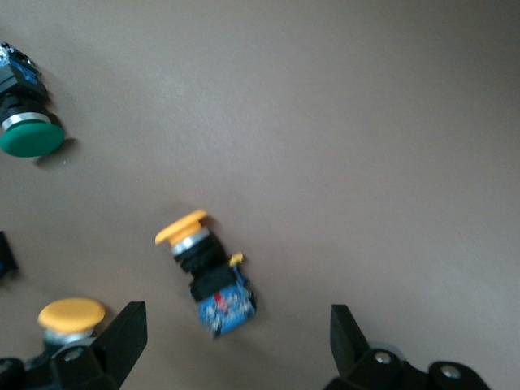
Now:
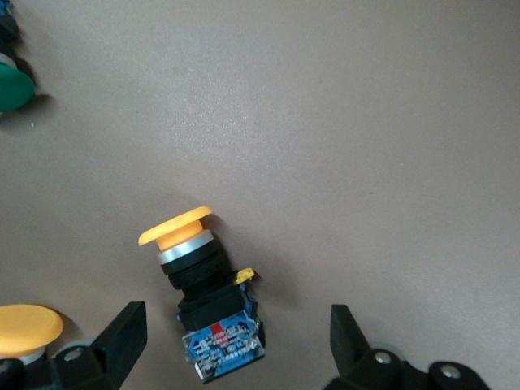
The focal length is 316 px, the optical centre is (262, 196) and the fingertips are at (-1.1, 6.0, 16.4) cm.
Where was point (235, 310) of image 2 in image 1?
[230, 282]
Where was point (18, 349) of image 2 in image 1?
[73, 329]
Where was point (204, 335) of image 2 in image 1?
[210, 302]
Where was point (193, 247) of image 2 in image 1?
[195, 240]
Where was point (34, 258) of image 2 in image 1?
[77, 263]
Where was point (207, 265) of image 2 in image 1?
[207, 253]
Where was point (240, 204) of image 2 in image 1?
[228, 205]
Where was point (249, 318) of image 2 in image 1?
[242, 287]
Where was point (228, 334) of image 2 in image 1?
[227, 300]
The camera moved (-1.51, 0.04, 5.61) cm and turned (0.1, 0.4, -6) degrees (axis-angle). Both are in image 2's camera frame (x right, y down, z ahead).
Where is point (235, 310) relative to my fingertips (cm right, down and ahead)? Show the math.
In image 1: (230, 282)
Lens distortion: small
With the camera's turn undone = (230, 282) rotated by (-0.1, -0.4, 6) degrees = (219, 279)
Parallax in y = 279 - 310 = -31 px
Pixels from centre = 279 - 196 = 83 px
Depth = (focal length * move down - pixels from centre * move ahead) / parallax = (316 * 0.04 - 83 * 5.61) / (-31) = (12.64 - 465.63) / (-31) = -452.99 / (-31) = 14.6 cm
Right of the camera = (x - centre x) * depth / focal length = (235 - 262) * 14.6 / 316 = -1.2 cm
Down from the camera = (y - centre y) * depth / focal length = (310 - 196) * 14.6 / 316 = 5.3 cm
From the fingertips = (right, down, depth) - fingertips = (-1.2, 5.3, 14.6) - (-1.1, 6.0, 16.4) = (-0.1, -0.7, -1.8) cm
Between the fingers? yes
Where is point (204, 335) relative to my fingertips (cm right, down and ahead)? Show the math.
In image 1: (210, 302)
Lens distortion: small
With the camera's turn undone = (210, 302) rotated by (-0.1, -0.4, 6) degrees = (197, 297)
Parallax in y = 297 - 335 = -38 px
Pixels from centre = 297 - 196 = 101 px
Depth = (focal length * move down - pixels from centre * move ahead) / parallax = (316 * 0.04 - 101 * 5.61) / (-38) = (12.64 - 566.61) / (-38) = -553.97 / (-38) = 14.6 cm
Right of the camera = (x - centre x) * depth / focal length = (204 - 262) * 14.6 / 316 = -2.7 cm
Down from the camera = (y - centre y) * depth / focal length = (335 - 196) * 14.6 / 316 = 6.4 cm
From the fingertips = (right, down, depth) - fingertips = (-2.7, 6.4, 14.6) - (-1.1, 6.0, 16.4) = (-1.6, 0.4, -1.8) cm
Between the fingers? yes
